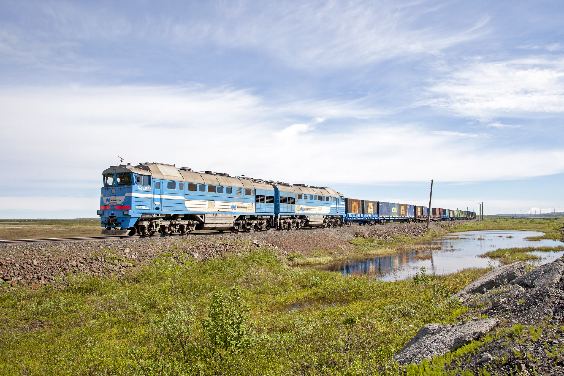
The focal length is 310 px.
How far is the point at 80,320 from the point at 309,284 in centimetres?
1131

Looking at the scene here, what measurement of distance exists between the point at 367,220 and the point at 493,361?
5756 centimetres

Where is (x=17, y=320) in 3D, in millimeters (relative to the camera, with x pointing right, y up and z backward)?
(-8668, -4341, -10086)

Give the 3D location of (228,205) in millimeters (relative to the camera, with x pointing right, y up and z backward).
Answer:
(-4826, -1576, -27703)

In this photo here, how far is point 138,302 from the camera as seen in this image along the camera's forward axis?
40.9ft

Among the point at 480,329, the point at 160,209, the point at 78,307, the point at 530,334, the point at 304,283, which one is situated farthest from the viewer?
the point at 160,209

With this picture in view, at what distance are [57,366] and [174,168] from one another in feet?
58.7

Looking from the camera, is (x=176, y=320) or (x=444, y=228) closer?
(x=176, y=320)

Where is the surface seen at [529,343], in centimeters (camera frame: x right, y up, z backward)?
(395, -248, -491)

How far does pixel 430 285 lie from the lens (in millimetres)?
15664

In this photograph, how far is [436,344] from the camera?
20.0 ft

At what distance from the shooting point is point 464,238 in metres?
52.9

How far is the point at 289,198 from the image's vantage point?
119 feet

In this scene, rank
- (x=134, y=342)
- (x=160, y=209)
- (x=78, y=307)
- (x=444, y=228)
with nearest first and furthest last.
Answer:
(x=134, y=342) < (x=78, y=307) < (x=160, y=209) < (x=444, y=228)

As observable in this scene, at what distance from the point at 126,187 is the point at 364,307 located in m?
16.1

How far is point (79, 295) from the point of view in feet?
40.5

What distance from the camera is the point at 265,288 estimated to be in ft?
55.5

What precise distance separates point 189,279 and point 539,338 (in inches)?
557

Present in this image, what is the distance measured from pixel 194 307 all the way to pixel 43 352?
16.5 feet

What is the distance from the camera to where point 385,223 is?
68.2 meters

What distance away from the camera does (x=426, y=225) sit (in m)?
67.8

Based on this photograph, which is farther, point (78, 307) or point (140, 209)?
point (140, 209)

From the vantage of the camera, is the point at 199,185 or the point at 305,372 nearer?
the point at 305,372
